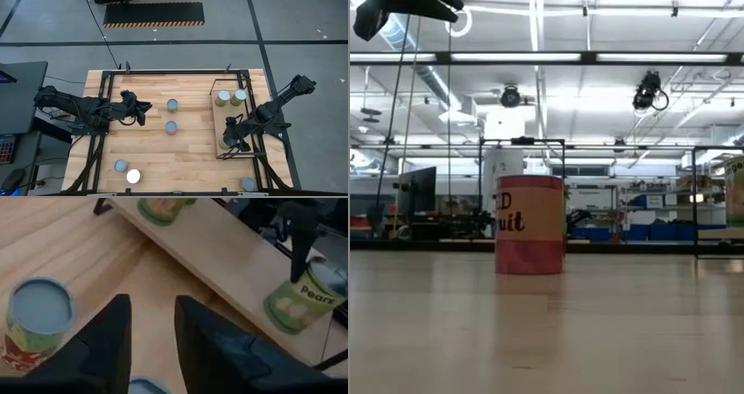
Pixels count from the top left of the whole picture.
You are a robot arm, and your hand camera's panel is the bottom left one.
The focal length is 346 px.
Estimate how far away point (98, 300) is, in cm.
46.6
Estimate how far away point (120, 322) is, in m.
0.084
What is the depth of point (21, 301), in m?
0.333
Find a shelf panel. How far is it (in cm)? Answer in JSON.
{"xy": [225, 268], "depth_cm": 54.3}
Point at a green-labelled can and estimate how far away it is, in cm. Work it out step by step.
Position in the image: (307, 295)
Endpoints: (274, 322), (341, 269)
Size in the image = √((341 − 274)² + (322 − 269)²) = 85 px
Real size ≈ 11.6 cm
Distance from the camera = focal length × real size ÷ size in the image = 346 × 11.6 ÷ 85 = 47.2 cm
